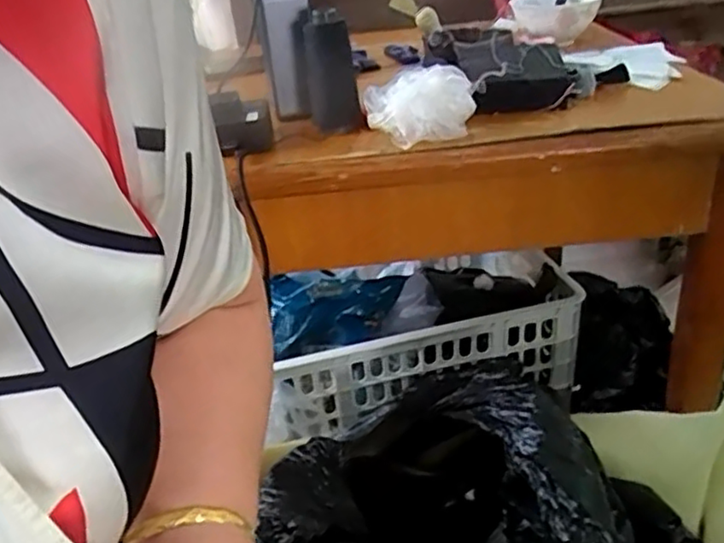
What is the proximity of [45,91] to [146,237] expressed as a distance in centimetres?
6.2

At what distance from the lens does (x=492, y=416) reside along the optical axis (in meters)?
0.668

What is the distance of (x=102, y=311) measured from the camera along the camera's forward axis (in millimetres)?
207

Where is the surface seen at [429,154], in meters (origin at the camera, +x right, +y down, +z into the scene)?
(0.062, -0.107, 0.604)

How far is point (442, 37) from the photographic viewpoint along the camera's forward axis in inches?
25.21

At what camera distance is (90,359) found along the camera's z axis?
8.34 inches

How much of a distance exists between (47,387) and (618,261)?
1.483 meters

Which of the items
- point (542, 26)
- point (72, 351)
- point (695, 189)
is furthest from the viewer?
point (542, 26)

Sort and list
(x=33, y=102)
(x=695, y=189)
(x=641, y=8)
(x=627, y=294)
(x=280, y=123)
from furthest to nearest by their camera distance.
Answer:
1. (x=641, y=8)
2. (x=627, y=294)
3. (x=280, y=123)
4. (x=695, y=189)
5. (x=33, y=102)

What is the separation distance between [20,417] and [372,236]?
463 mm

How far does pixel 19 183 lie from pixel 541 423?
1.799 feet

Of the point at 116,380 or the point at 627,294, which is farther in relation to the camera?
the point at 627,294

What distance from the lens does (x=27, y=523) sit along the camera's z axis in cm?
18.9

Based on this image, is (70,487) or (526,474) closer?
(70,487)

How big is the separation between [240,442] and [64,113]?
0.192m

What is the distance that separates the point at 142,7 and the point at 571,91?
0.545 m

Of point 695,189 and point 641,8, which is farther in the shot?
point 641,8

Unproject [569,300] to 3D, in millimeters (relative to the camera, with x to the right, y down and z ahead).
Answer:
(289, 40, 925)

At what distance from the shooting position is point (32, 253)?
18.1 centimetres

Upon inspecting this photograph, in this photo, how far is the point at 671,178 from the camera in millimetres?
606

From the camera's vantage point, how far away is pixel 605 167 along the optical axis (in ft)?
1.983

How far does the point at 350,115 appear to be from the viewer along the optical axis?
0.663 metres

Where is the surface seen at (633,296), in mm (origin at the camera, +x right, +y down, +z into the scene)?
(440, 41, 1076)
